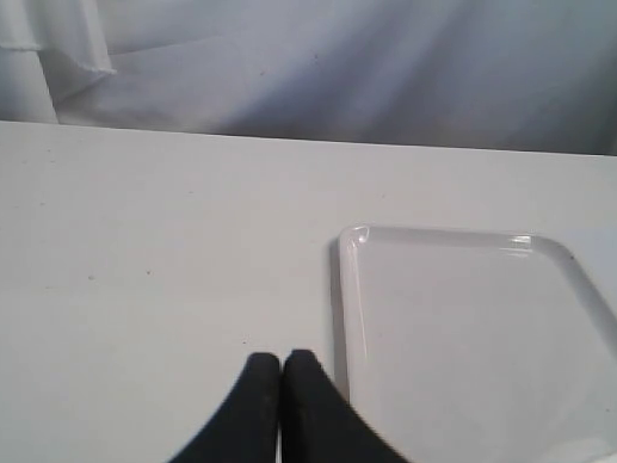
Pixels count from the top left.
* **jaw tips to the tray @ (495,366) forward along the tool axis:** 23.3cm
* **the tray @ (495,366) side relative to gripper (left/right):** Right
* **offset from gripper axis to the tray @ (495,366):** 14.0cm right, then 12.7cm down
